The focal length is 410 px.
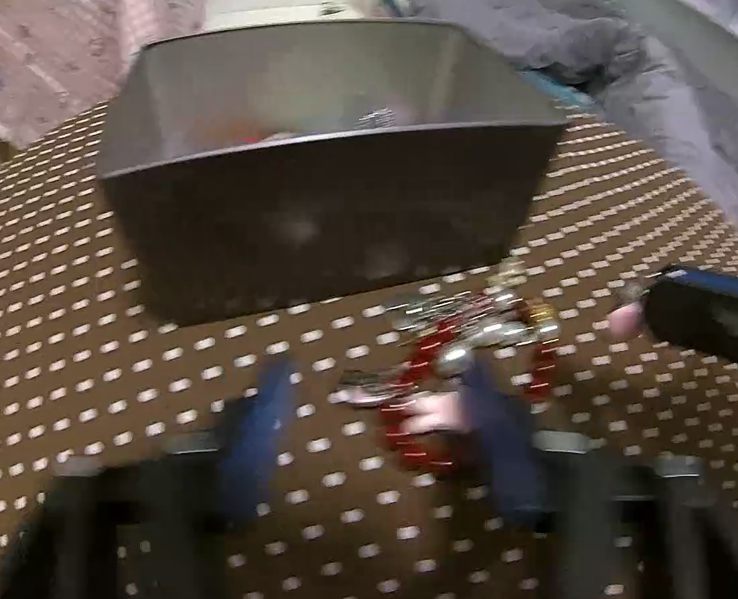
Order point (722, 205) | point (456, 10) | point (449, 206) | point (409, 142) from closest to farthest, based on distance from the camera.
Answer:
1. point (409, 142)
2. point (449, 206)
3. point (722, 205)
4. point (456, 10)

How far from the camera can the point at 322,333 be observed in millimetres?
140

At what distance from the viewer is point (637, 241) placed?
184 mm

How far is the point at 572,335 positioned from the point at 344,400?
0.090 meters

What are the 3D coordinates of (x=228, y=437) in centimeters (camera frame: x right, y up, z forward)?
(-3.1, -3.1, 8.4)

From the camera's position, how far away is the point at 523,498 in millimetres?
65

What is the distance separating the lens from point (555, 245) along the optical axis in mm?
175

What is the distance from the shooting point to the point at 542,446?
3.01 inches

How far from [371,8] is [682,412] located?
1.710 metres

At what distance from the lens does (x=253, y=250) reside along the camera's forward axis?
0.385ft

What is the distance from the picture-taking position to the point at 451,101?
0.583 feet

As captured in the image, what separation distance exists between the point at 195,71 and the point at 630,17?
2.177 meters

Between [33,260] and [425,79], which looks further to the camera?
[425,79]

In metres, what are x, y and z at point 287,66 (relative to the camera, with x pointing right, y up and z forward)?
(-0.036, 0.101, 0.157)

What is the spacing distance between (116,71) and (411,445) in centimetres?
90.3

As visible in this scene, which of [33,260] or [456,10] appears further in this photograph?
[456,10]

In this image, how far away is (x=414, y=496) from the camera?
0.111 meters

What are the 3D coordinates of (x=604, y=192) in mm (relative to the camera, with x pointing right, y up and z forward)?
(136, 60, 205)

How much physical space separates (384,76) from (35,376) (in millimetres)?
197

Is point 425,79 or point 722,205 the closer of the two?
point 425,79

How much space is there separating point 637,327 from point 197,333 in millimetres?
136

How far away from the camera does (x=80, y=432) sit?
4.20 inches

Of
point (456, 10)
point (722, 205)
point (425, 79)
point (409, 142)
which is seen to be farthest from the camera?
point (456, 10)
